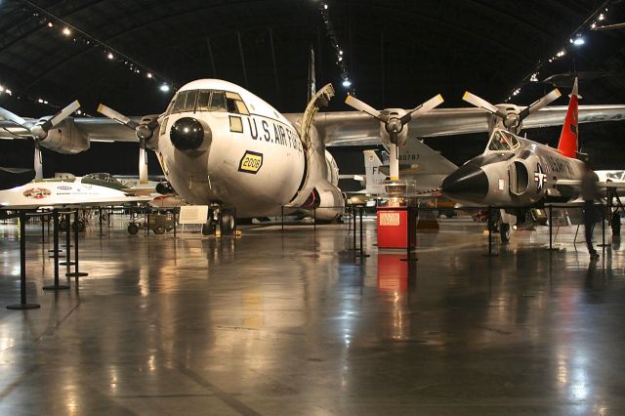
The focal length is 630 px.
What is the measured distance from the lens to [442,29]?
4347 centimetres

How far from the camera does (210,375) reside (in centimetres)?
413

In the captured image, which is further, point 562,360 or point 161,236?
point 161,236

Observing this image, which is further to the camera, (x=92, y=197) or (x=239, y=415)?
(x=92, y=197)

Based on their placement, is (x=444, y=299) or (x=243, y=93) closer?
(x=444, y=299)

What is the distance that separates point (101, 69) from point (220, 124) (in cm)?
3492

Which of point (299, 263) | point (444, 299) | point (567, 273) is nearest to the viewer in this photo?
point (444, 299)

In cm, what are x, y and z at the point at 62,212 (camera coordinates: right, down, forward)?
(-357, 6, 908)

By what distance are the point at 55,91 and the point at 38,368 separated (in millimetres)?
44865

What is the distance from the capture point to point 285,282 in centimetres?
872

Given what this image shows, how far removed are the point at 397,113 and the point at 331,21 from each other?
1046 inches

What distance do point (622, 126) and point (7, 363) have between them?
161 feet

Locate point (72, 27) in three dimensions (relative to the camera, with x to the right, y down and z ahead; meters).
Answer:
(-12.92, -9.71, 34.16)

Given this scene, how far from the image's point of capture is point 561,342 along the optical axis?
5023mm

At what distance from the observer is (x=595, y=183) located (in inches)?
504

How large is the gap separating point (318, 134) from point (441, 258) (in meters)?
12.5

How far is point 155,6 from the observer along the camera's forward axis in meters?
38.8

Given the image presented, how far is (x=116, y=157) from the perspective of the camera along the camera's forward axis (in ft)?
175

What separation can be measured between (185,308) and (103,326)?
1137 millimetres

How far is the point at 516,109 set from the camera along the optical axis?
67.5ft

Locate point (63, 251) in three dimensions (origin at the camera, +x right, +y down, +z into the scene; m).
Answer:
(-5.91, 1.03, 15.08)

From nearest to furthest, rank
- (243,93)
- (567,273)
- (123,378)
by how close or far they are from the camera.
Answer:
(123,378), (567,273), (243,93)

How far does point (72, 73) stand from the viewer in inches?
1757
